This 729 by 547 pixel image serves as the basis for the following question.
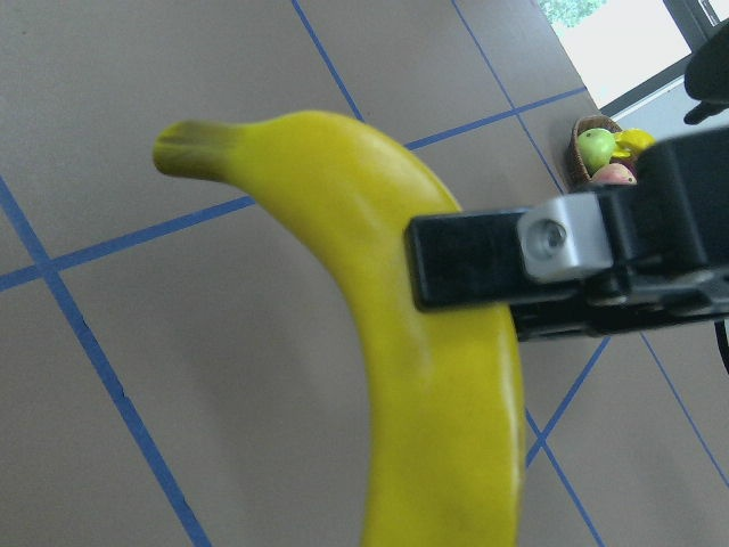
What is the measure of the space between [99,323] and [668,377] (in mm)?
935

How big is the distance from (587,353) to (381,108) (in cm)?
46.7

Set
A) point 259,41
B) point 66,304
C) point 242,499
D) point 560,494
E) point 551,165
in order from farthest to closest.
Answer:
point 551,165, point 560,494, point 259,41, point 242,499, point 66,304

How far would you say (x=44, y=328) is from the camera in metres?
0.35

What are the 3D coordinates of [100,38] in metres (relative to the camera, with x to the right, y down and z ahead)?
(-0.228, -0.205, 0.456)

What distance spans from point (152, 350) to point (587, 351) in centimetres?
63.5

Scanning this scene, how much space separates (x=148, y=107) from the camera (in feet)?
1.51

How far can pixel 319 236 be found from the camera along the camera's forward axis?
0.14 meters

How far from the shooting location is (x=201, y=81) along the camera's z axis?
508 millimetres

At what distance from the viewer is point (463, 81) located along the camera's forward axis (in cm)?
84.3

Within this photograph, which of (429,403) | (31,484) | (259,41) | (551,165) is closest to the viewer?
(429,403)

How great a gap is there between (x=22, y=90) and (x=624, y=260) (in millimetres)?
446

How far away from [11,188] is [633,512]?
804 mm

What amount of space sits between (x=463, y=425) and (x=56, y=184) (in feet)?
1.24

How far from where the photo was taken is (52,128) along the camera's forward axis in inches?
15.82

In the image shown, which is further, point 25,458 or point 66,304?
point 66,304

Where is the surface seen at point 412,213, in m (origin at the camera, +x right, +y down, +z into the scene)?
(0.012, -0.015, 0.131)

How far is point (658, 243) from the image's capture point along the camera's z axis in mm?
103

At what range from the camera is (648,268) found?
0.11m

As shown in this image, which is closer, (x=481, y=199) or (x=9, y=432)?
(x=9, y=432)

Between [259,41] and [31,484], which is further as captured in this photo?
[259,41]

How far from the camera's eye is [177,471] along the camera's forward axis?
1.219ft

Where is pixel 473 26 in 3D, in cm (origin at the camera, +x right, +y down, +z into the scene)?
(19.4, -44.3, 94.0)
